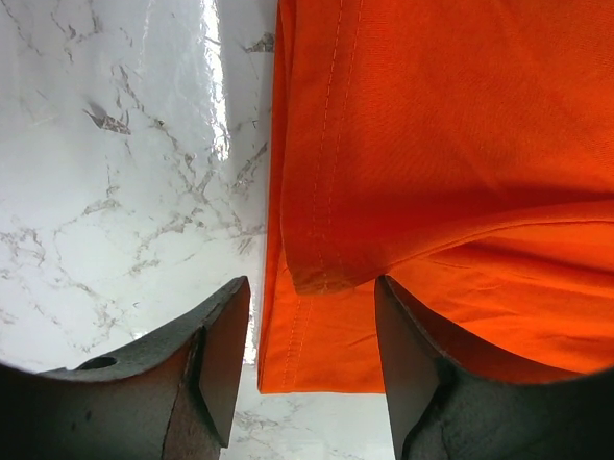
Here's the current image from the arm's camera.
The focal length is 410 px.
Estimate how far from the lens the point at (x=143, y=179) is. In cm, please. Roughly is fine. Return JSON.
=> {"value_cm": 16}
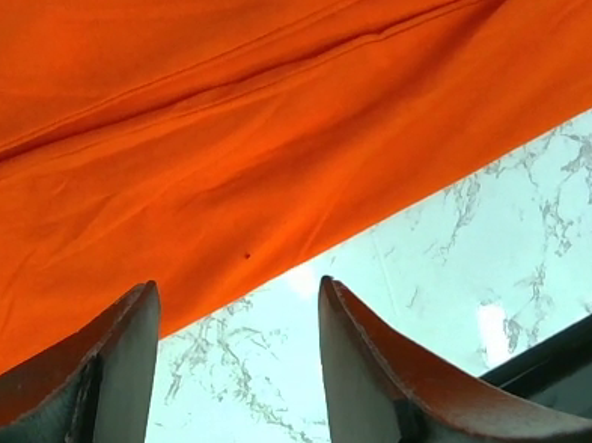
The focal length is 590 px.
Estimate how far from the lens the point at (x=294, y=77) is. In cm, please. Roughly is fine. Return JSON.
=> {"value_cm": 28}
